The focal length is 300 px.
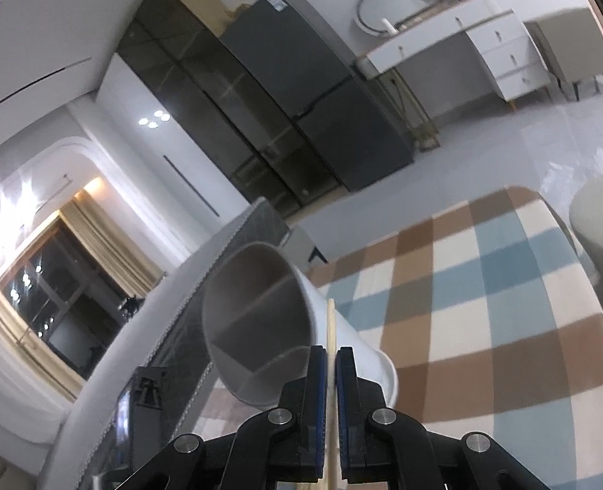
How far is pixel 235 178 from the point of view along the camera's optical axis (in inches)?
92.19

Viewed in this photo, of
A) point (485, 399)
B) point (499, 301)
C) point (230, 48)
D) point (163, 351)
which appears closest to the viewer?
point (485, 399)

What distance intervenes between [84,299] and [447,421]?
4.533 metres

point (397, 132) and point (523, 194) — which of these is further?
point (397, 132)

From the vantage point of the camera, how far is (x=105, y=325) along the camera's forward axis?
349.2 cm

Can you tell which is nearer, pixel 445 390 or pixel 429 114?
pixel 445 390

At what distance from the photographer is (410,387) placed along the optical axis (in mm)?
241

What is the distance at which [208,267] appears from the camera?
963 mm

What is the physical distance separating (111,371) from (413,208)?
1511 mm

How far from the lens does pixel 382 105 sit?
1629 millimetres

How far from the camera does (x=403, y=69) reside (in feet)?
5.860

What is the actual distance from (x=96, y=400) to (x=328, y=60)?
1.963 meters

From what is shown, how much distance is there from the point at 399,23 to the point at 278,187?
1.487m

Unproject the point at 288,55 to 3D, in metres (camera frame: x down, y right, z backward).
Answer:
(-1.102, -0.102, -1.509)

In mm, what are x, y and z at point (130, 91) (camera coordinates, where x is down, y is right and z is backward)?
(-1382, -1531, -2114)

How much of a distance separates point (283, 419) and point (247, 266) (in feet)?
0.666

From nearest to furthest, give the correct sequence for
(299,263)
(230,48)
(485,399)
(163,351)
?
(485,399) < (163,351) < (299,263) < (230,48)

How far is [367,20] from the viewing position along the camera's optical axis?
5.225 feet

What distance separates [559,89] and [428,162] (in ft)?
3.468

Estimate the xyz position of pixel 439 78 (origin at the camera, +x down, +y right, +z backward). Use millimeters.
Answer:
(-1198, 917, -1729)

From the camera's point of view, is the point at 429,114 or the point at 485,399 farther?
the point at 429,114

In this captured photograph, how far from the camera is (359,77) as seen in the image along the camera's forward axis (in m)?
1.532

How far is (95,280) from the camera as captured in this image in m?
3.568
